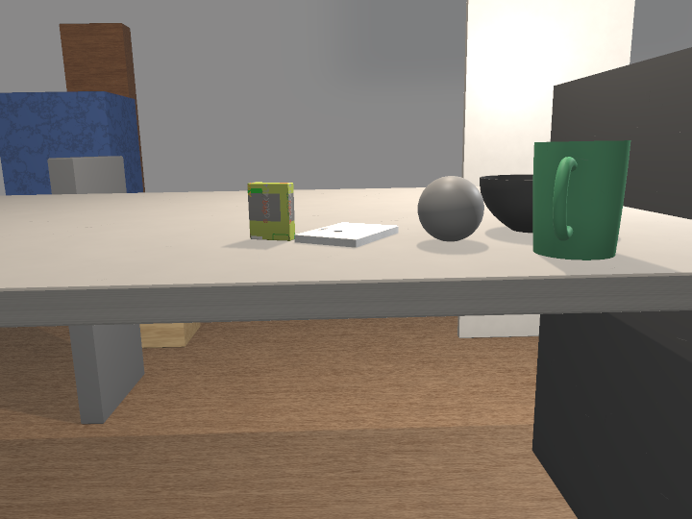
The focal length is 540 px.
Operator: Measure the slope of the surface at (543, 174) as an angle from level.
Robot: 88°
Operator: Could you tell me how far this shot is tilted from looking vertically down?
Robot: 78°
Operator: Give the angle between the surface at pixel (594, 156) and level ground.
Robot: 89°
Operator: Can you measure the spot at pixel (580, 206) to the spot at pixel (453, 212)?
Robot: 12 centimeters
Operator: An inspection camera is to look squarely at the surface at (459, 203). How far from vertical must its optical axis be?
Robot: 74°
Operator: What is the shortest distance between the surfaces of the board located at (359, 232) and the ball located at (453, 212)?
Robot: 4 centimeters
